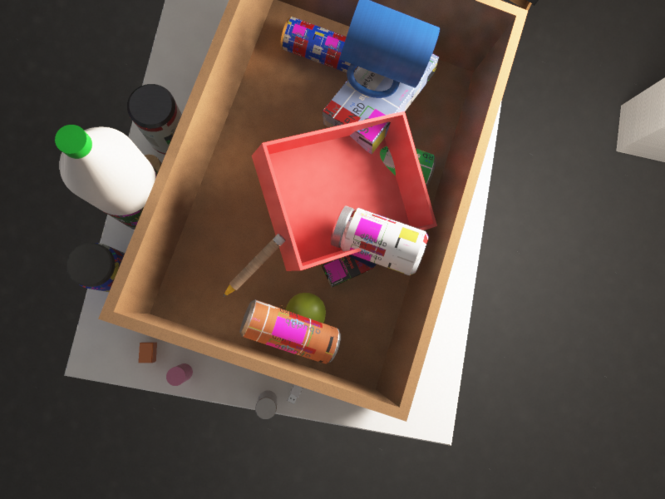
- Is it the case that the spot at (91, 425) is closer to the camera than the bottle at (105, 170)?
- No
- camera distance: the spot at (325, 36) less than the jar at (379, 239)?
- No
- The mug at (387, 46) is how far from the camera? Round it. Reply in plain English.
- The estimated depth of the mug at (387, 46) from the camera is 66 centimetres.
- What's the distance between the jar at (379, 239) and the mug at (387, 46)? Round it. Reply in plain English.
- The Euclidean distance from the jar at (379, 239) to the mug at (387, 46) measures 26 centimetres.
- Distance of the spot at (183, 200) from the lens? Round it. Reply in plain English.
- In this image, the depth of the spot at (183, 200) is roughly 75 centimetres.
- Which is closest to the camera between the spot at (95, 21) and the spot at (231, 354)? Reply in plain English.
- Checking the spot at (95, 21) against the spot at (231, 354), the one with less depth is the spot at (231, 354).
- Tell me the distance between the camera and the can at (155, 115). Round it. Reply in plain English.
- From the lens, the can at (155, 115) is about 70 centimetres away.
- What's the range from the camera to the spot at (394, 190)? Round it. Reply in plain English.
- From the lens, the spot at (394, 190) is about 78 centimetres away.
